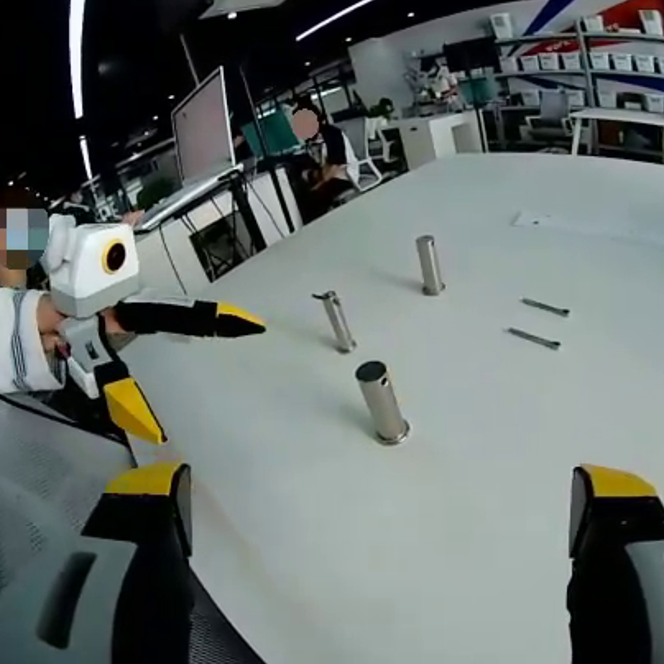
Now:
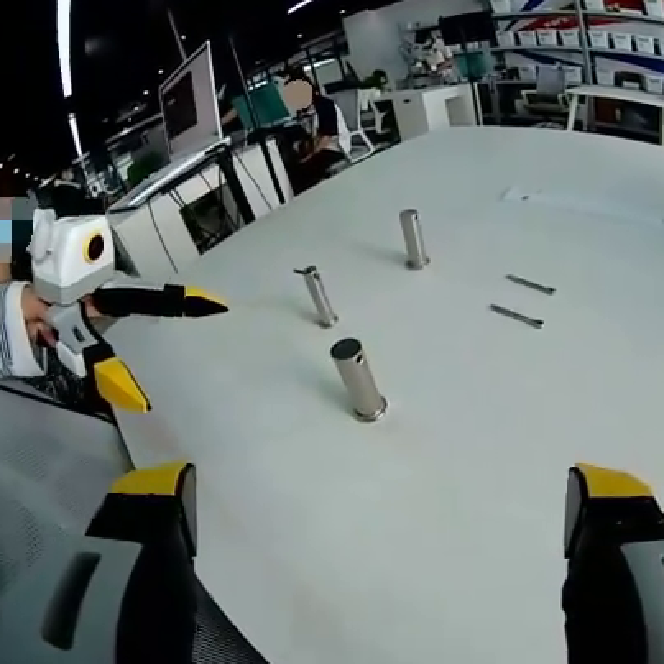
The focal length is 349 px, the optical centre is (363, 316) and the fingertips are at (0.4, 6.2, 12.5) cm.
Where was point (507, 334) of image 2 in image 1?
[524, 356]
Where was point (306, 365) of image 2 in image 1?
[327, 390]
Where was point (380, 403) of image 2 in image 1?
[402, 427]
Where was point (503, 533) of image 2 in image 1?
[522, 549]
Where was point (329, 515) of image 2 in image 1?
[352, 538]
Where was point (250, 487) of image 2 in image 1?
[270, 511]
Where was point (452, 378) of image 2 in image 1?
[473, 401]
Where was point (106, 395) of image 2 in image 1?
[117, 421]
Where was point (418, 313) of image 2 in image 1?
[436, 337]
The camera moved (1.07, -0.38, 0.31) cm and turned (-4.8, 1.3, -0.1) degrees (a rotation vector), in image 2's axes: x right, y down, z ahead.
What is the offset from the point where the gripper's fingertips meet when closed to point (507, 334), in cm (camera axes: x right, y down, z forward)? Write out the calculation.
In image 1: (524, 356)
Lens distortion: too large to triangulate
Estimated depth ≈ 27.5 cm
Right of the camera ≈ 12.0 cm
Down from the camera ≈ 1.5 cm
From the fingertips = (right, down, depth) − fingertips = (12.0, 1.5, 27.5) − (0.4, 6.2, 12.5) = (11.6, -4.7, 15.0) cm
Would the fingertips close on that exact spot? no
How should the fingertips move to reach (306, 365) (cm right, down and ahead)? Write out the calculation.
In image 1: (327, 390)
Lens distortion: small
With the camera's turn undone = (327, 390) rotated by (4.8, -1.3, 0.1) degrees = (319, 360)
Parallax in x = 319 − 306 = 13 px
Pixels from centre = 319 − 363 = -44 px
Depth = (focal length × move right − pixels from centre × move ahead) / parallax = (349 × 1.07 − (-44) × 0.31) / 13 = (373.43 − (-13.64)) / 13 = 387.07 / 13 = 29.8 cm
Right of the camera = (x − centre x) × depth / focal length = (306 − 363) × 29.8 / 349 = -4.9 cm
Down from the camera = (y − centre y) × depth / focal length = (365 − 316) × 29.8 / 349 = 4.2 cm
From the fingertips = (right, down, depth) − fingertips = (-4.9, 4.2, 29.8) − (0.4, 6.2, 12.5) = (-5.3, -2.0, 17.3) cm
Would the fingertips close on that exact spot? no
